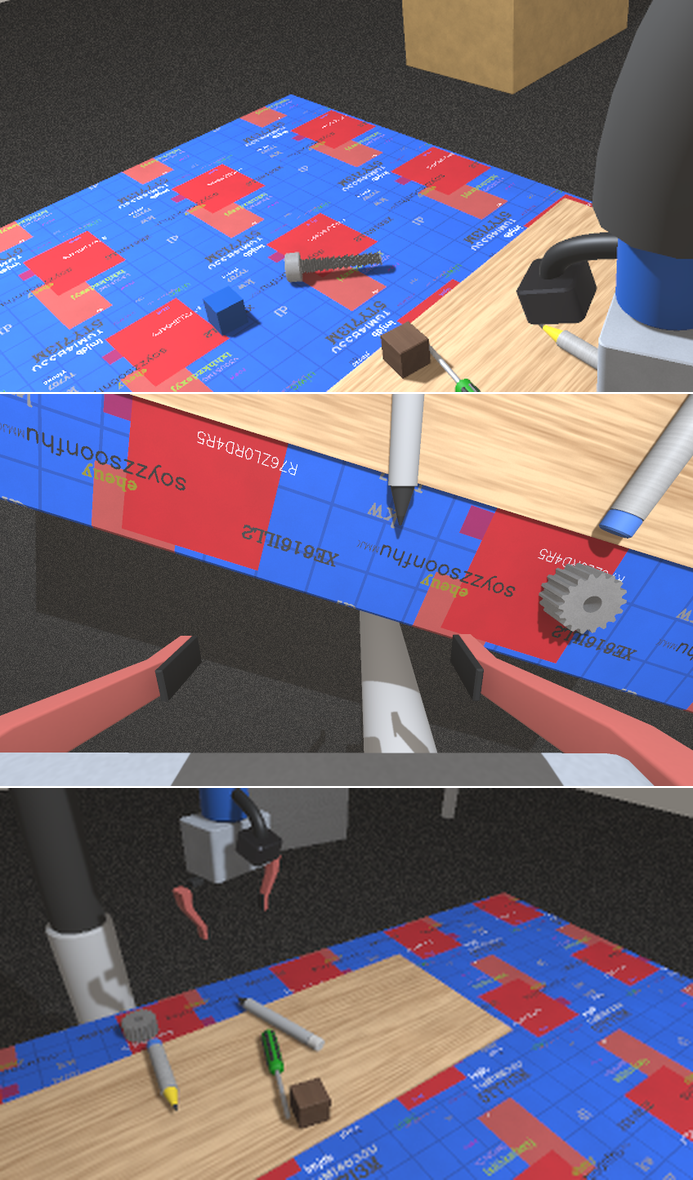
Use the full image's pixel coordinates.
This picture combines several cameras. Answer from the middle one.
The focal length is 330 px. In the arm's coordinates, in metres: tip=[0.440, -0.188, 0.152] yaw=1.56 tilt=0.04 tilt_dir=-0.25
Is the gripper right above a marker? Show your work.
Marker: at (653, 476)
Spot straight below the gripper: (337, 573)
Offset right in the picture: about 0.158 m
Offset up in the picture: about 0.054 m
Picture right, in the arm's axes = (cos(yaw), sin(yaw)) = (cos(1.56), sin(1.56)) = (0.011, 1.000)
Picture up, in the arm's axes = (-sin(yaw), cos(yaw)) = (-1.000, 0.011)
Move = offset right * picture right + offset up * picture up = 0.158 * (0.011, 1.000) + 0.054 * (-1.000, 0.011) = (-0.052, 0.159) m
Target = tip + move = (0.440, -0.188) + (-0.052, 0.159) = (0.388, -0.029) m
Length of the move = sqrt((-0.052)^2 + 0.159^2) = 0.167 m
Lined up (within 0.02 m)? 0.167 >= 0.02, so no
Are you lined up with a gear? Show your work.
Gear: at (574, 592)
Spot straight below the gripper: (337, 573)
Offset right in the picture: about 0.131 m
Offset up in the picture: about -0.007 m
Picture right, in the arm's axes = (cos(yaw), sin(yaw)) = (cos(1.56), sin(1.56)) = (0.011, 1.000)
Picture up, in the arm's axes = (-sin(yaw), cos(yaw)) = (-1.000, 0.011)
Move = offset right * picture right + offset up * picture up = 0.131 * (0.011, 1.000) + (-0.007) * (-1.000, 0.011) = (0.008, 0.131) m
Target = tip + move = (0.440, -0.188) + (0.008, 0.131) = (0.448, -0.057) m
Length of the move = sqrt(0.008^2 + 0.131^2) = 0.131 m
Lined up (within 0.02 m)? 0.131 >= 0.02, so no
